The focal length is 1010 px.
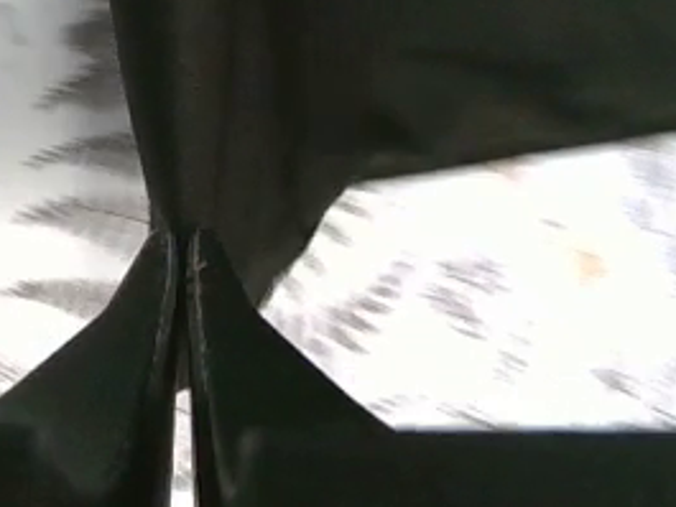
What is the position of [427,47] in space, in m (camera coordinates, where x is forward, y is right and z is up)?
(0.227, 0.020, 0.047)

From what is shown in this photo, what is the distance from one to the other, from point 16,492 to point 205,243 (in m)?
0.104

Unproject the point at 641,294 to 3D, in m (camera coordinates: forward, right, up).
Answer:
(0.282, 0.079, -0.010)

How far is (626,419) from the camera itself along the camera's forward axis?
299mm

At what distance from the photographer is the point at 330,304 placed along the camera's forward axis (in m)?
0.247

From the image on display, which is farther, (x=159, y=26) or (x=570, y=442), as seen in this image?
(x=159, y=26)

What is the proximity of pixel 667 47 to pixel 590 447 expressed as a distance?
0.233m

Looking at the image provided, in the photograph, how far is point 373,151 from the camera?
23.3 centimetres

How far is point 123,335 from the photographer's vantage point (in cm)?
10.3

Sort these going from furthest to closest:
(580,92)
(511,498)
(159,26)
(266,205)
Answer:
(580,92) → (266,205) → (159,26) → (511,498)

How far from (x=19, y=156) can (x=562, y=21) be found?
0.128 meters

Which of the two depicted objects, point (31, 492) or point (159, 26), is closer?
point (31, 492)

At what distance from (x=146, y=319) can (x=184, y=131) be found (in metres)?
0.061

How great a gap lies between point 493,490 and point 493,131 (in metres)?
0.213

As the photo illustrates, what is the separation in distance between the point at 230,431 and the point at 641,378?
234 mm

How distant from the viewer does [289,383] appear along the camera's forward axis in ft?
0.302

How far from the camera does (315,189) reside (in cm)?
23.1

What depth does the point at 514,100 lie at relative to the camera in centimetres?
24.1

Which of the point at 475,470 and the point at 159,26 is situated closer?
the point at 475,470

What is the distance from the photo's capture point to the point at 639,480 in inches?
1.41

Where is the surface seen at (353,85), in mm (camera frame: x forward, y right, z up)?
(224, 3, 38)

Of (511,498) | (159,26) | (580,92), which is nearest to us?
(511,498)

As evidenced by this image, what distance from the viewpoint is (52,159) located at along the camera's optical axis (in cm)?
20.6
